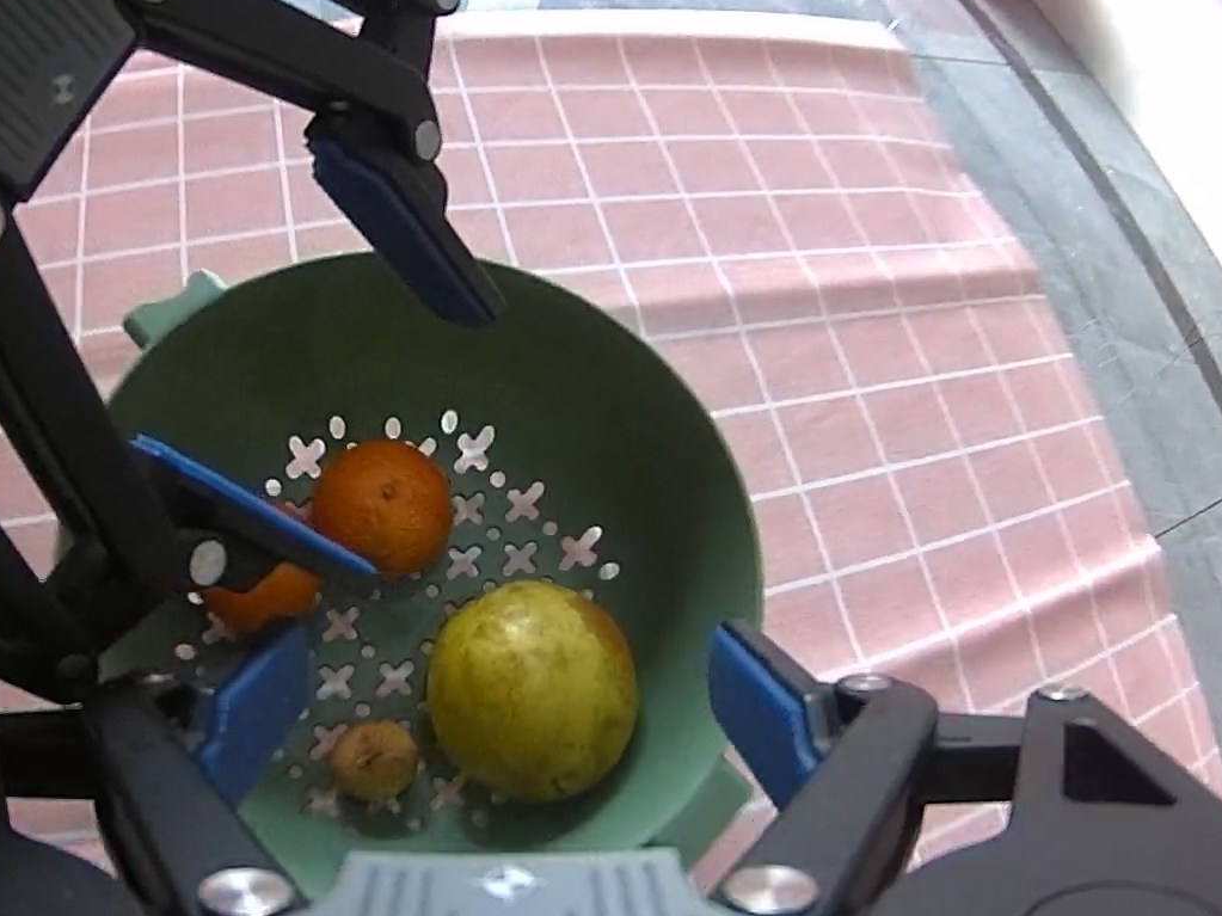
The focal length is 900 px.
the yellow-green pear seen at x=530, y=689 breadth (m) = 0.063
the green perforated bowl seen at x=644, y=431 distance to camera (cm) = 29.2
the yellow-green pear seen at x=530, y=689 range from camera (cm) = 24.6
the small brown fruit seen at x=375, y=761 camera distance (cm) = 26.4
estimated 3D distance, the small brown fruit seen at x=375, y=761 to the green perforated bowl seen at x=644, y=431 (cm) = 13.7
